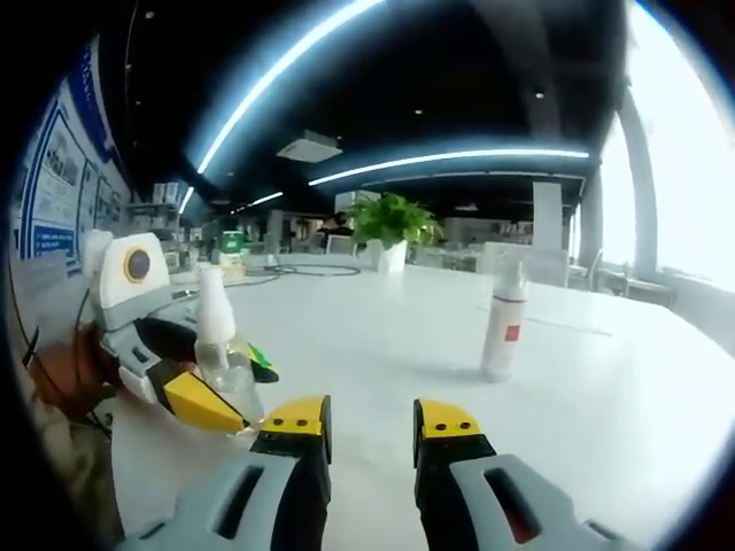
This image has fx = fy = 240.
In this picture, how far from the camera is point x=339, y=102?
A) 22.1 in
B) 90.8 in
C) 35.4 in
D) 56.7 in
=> B
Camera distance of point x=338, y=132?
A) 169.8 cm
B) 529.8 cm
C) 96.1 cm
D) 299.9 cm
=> D
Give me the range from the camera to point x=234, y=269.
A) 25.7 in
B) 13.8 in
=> A
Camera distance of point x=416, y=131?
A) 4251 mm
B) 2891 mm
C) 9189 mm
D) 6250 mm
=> B
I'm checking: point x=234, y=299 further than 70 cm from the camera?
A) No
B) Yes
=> A
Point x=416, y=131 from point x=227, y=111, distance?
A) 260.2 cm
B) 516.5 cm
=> A
